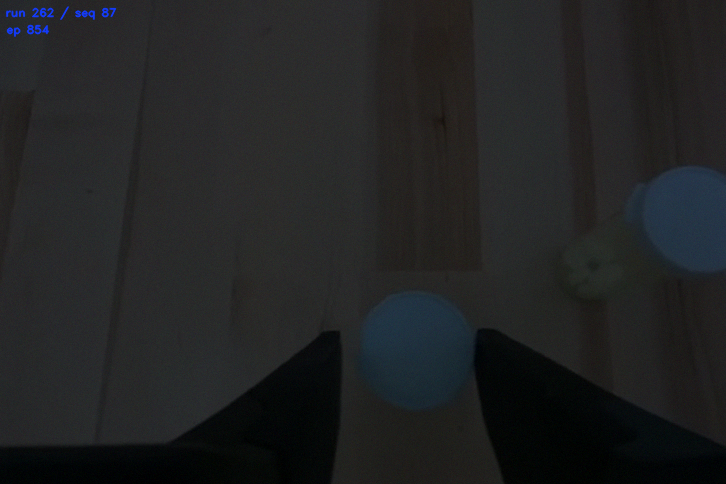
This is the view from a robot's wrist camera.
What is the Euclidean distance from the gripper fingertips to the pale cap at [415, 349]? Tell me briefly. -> Around 0.5 centimetres to the pale cap at [415, 349].
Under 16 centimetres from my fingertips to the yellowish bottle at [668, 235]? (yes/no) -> Yes.
